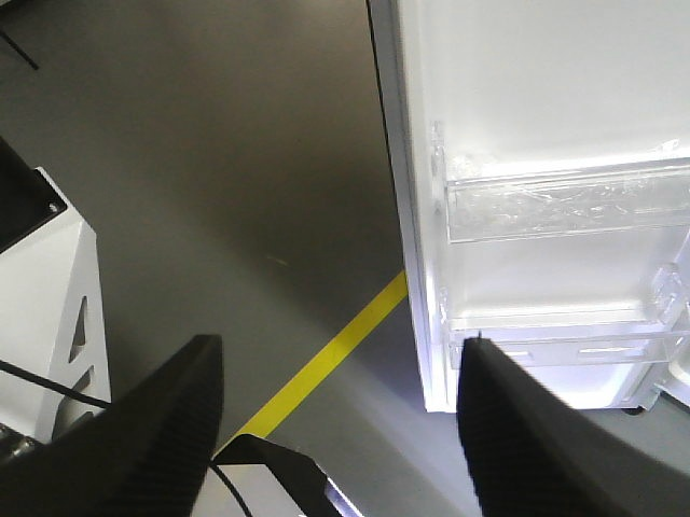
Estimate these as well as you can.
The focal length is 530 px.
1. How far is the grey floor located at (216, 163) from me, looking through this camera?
about 1661 millimeters
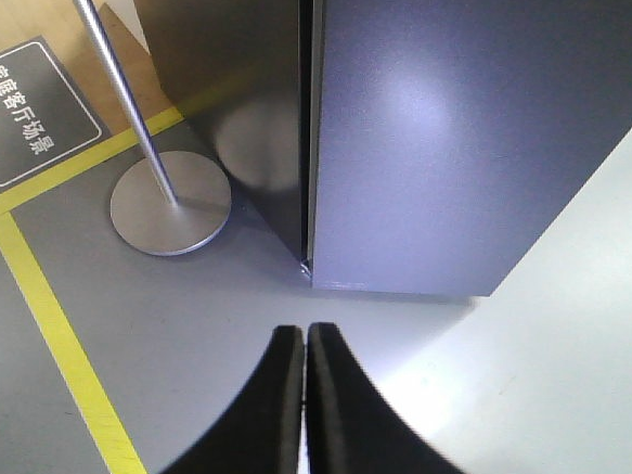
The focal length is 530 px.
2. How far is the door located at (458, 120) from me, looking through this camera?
about 612 millimeters
